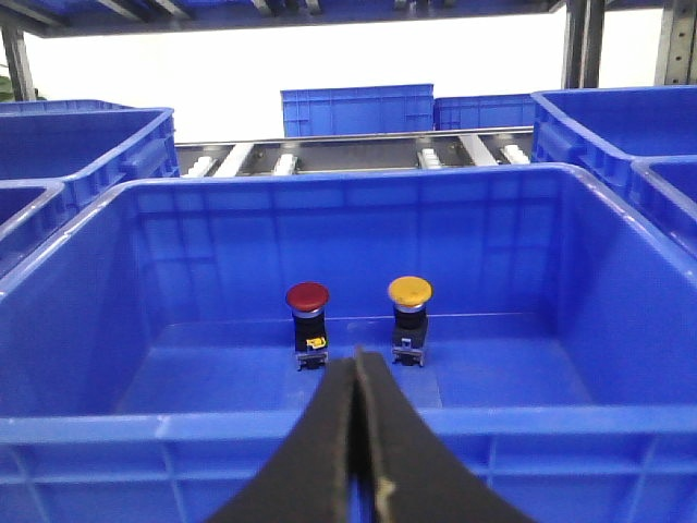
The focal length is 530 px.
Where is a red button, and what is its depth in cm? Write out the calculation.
Location: (306, 296)
Edge pixels: (286, 297), (328, 297)
Apparent size = 328 - 286 = 42 px
Actual size ~ 3.7 cm
Distance from the camera = focal length * actual size / apparent size = 530 * 3.7 / 42 = 46.7 cm
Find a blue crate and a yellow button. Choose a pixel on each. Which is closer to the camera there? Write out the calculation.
Blue crate: at (390, 108), depth ~ 153.2 cm
Yellow button: at (410, 291), depth ~ 46.9 cm
Comparison: 46.9 < 153.2
Closer to the camera: yellow button
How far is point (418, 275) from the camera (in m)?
0.542
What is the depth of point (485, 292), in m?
0.550
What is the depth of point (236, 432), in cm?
22.2
